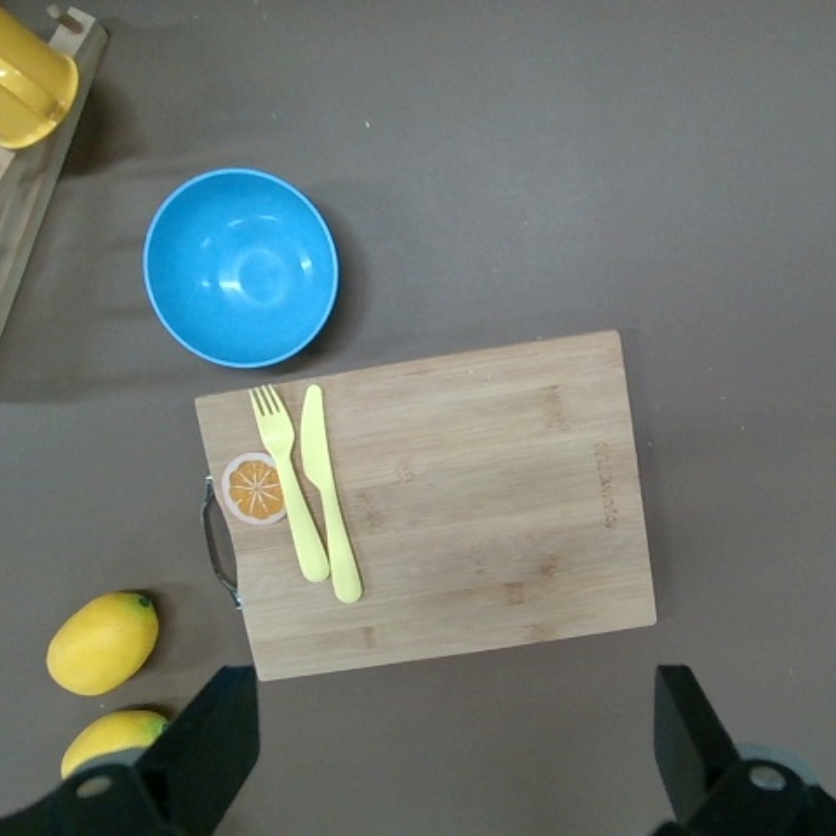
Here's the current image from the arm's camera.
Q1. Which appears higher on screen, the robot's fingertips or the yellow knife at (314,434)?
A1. the yellow knife at (314,434)

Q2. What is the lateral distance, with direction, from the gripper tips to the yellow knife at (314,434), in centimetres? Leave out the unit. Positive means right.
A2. -13.2

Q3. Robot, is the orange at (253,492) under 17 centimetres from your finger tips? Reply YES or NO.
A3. NO

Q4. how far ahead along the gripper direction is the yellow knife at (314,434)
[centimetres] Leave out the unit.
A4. 35.5

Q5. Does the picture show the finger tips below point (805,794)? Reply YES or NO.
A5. NO

